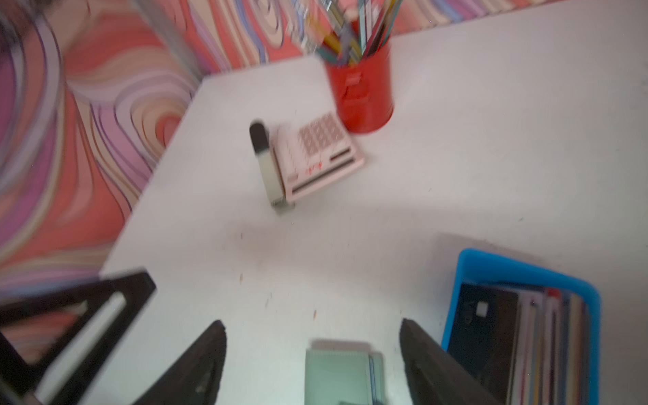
Query: Let me know the depth of pixel x=231, y=393. Give it in cm. Roughly is fine.
Result: 26 cm
Query: which one is more distant pixel x=525, y=134 or pixel x=507, y=244
Result: pixel x=525, y=134
Query: How far into the scene is pixel x=426, y=271, counting from the camera in cm? Roughly is fine.
Result: 26 cm
Query: Along the viewing direction, how far away is pixel x=580, y=194 in cm? Roughly is fine.
Result: 26 cm
